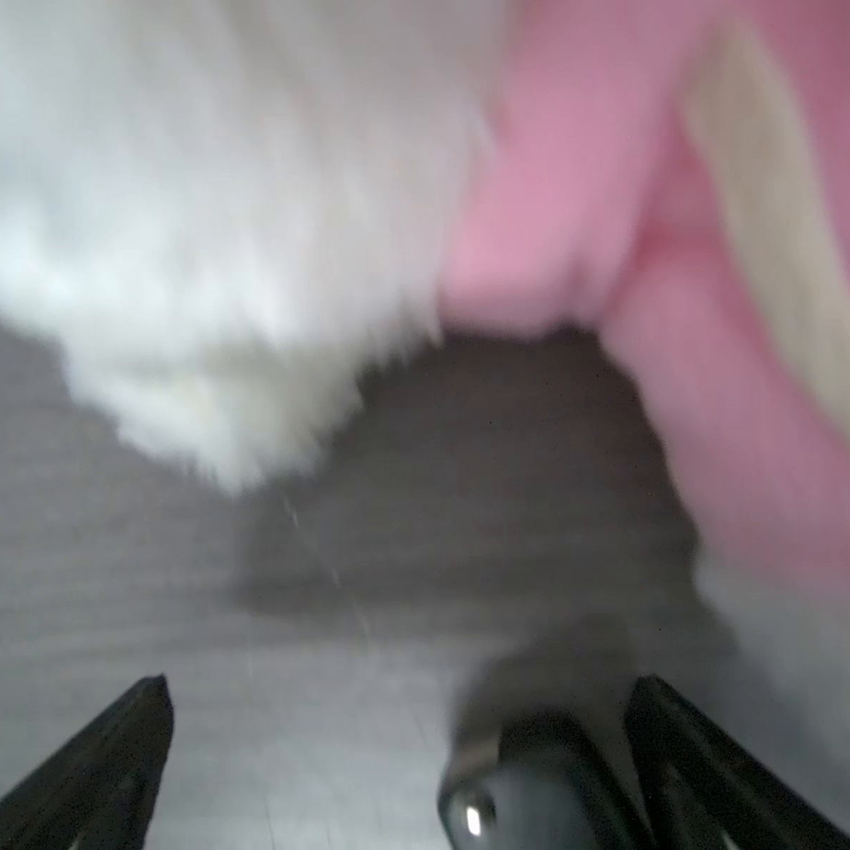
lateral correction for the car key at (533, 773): Right
